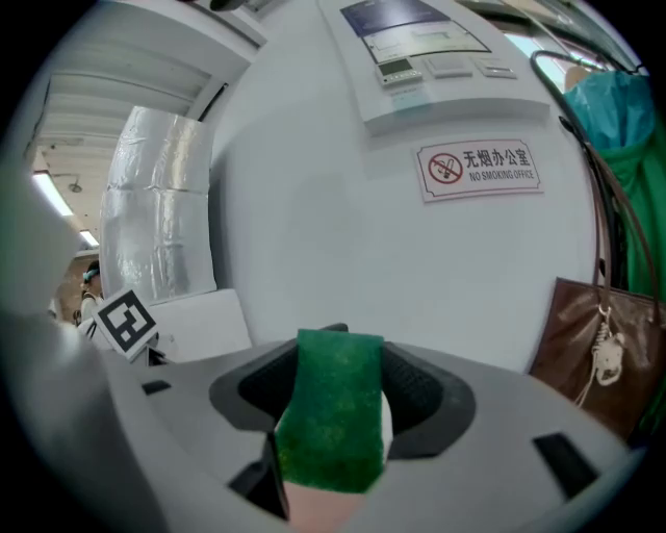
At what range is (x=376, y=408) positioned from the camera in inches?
3.07

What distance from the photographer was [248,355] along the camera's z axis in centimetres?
6.7

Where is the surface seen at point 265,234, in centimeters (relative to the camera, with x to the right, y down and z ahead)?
(-21.1, -9.4, 43.6)

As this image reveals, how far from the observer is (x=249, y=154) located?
458 millimetres

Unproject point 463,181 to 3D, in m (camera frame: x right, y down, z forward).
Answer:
(0.229, -0.154, 0.220)

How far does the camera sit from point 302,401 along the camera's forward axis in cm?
8.0

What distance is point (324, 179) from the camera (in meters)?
0.342

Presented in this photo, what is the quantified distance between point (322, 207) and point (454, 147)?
1.003 feet

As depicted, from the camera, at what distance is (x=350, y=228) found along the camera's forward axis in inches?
12.79

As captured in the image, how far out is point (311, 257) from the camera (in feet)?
1.216

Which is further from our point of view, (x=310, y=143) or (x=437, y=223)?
(x=310, y=143)

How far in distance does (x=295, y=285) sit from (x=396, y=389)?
1.171 ft

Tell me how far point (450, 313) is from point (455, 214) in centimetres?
18.0

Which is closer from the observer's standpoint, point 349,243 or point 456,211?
point 456,211

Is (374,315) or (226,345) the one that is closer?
(374,315)

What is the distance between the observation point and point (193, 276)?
1.307ft

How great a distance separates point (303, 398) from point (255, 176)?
0.586 meters
